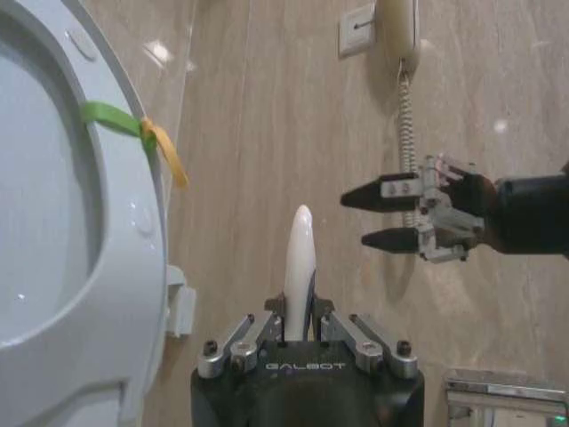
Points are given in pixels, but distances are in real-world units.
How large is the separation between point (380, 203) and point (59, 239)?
39.9cm

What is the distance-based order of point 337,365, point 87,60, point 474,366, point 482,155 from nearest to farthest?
point 337,365 < point 87,60 < point 474,366 < point 482,155

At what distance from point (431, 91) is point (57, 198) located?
2.292 feet

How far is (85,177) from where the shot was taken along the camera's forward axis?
40.7 cm

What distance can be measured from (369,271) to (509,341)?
252 mm

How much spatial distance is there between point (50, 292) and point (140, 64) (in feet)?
2.281

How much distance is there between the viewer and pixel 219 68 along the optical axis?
962 mm

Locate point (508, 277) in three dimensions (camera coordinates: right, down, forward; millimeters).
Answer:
(390, 78, 506)

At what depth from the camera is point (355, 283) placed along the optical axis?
62.6 cm

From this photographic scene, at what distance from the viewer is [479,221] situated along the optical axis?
0.754ft

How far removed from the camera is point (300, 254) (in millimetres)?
196

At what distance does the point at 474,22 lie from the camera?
2.039 feet

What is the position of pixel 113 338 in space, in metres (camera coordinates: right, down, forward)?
(-0.221, 0.114, 0.365)

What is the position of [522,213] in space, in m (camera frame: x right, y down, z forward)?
(0.193, -0.003, 0.235)

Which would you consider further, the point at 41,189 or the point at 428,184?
the point at 41,189

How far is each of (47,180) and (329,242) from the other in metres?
0.511

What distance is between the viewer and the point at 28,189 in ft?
1.194

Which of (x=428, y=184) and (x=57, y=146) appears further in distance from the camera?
(x=57, y=146)

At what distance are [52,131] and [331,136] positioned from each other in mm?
543

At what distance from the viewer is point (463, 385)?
0.440 meters

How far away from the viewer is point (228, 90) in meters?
0.920

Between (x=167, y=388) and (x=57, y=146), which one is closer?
(x=57, y=146)

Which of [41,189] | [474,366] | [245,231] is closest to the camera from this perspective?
[41,189]
